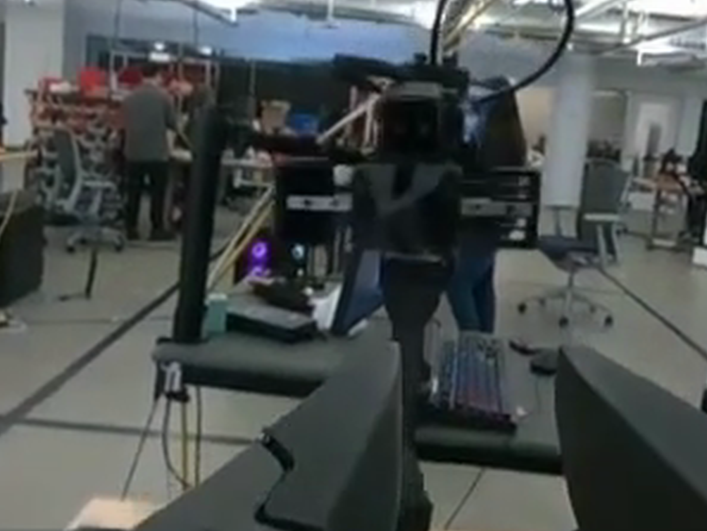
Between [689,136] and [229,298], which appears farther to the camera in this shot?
[689,136]

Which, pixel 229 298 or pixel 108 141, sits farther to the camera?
pixel 108 141

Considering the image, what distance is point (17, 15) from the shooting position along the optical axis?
496.2cm

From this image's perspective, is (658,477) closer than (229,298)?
Yes

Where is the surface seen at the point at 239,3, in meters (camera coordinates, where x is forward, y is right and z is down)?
(5.057, -0.740, -1.718)

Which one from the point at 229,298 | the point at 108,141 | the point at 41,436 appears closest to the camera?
the point at 229,298

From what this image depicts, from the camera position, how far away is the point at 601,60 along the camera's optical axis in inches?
198.26

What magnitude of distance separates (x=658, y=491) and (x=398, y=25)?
5.312 meters

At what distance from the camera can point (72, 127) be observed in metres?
4.921

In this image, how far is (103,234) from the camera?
5092 millimetres

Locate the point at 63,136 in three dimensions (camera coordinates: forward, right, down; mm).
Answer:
(4728, -1731, -776)

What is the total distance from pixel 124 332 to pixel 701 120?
3910mm

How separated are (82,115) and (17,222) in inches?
48.92

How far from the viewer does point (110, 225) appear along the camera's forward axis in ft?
16.701

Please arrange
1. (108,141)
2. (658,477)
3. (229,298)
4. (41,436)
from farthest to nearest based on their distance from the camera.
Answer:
(108,141), (41,436), (229,298), (658,477)

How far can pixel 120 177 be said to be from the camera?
16.529 ft

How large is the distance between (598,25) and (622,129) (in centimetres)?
72.3

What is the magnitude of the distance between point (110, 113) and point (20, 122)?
0.609 m

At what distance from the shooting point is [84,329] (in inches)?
145.56

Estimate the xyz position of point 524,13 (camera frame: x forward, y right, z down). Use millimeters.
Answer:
(4682, 1071, -1573)

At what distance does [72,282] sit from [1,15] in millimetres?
1916

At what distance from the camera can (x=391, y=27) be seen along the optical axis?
5.120 meters

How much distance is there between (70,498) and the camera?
94.39 inches
